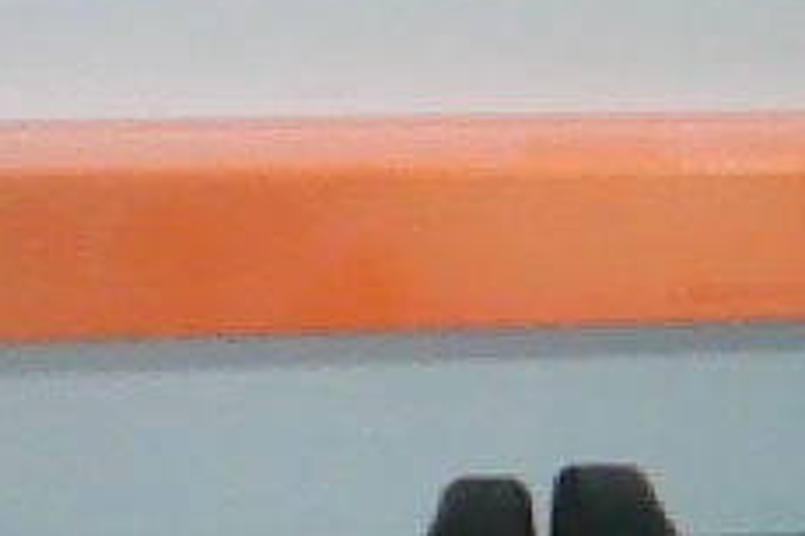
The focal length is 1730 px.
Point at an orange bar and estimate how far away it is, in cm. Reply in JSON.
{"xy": [243, 229], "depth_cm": 21.4}
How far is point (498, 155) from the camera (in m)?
0.222
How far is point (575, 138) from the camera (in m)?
0.230
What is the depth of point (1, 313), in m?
0.211
